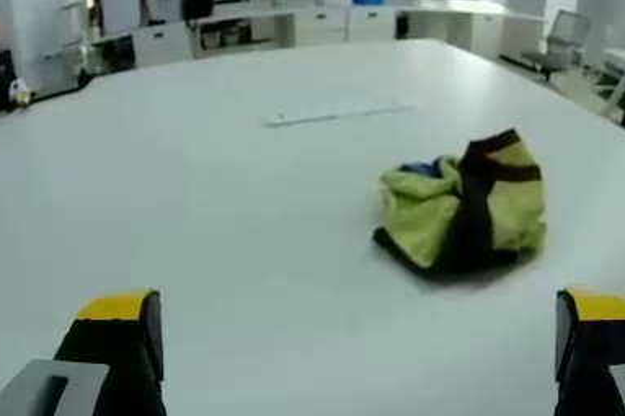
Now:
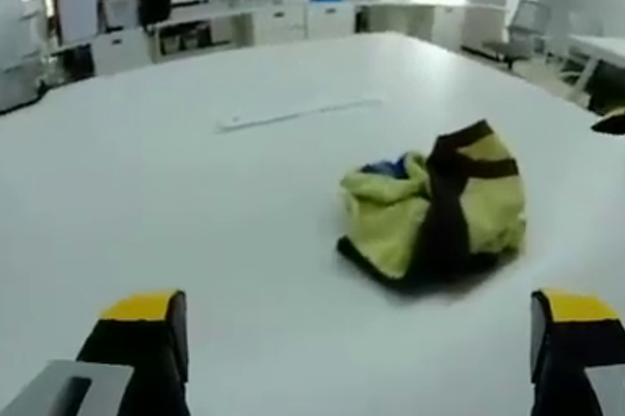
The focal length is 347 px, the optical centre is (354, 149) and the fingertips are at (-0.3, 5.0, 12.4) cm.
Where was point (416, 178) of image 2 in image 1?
[449, 178]
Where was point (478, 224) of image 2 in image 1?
[503, 223]
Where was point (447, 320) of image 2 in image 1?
[471, 310]
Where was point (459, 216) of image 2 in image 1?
[485, 214]
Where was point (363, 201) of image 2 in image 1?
[399, 196]
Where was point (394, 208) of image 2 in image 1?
[427, 203]
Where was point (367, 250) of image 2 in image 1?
[401, 240]
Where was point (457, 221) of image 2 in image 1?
[483, 219]
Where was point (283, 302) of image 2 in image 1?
[320, 284]
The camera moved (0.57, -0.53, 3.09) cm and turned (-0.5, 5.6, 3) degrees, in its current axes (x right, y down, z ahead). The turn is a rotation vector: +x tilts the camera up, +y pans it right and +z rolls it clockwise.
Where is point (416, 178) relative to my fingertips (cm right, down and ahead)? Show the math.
Match in image 1: (449, 178)
Lens distortion: small
Corrected for the turn = (449, 178) rotated by (0.5, -5.6, -3) degrees = (415, 170)
Shift in y = 170 − 178 = -8 px, too small to triangulate
Depth by eye ≈ 34.0 cm
Right of the camera = (x − centre x) × depth ÷ focal length = (416 − 354) × 34.0 ÷ 347 = 6.1 cm
Down from the camera = (y − centre y) × depth ÷ focal length = (178 − 149) × 34.0 ÷ 347 = 2.8 cm
From the fingertips = (right, down, depth) − fingertips = (6.1, 2.8, 34.0) − (-0.3, 5.0, 12.4) = (6.4, -2.2, 21.6) cm
Between the fingers? no
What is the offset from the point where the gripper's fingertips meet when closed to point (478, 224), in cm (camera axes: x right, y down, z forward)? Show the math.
Match in image 1: (503, 223)
Lens distortion: too large to triangulate
Depth by eye ≈ 29.4 cm
Right of the camera ≈ 11.2 cm
Down from the camera ≈ 6.7 cm
From the fingertips = (right, down, depth) − fingertips = (11.2, 6.7, 29.4) − (-0.3, 5.0, 12.4) = (11.5, 1.7, 17.0) cm
Between the fingers? no
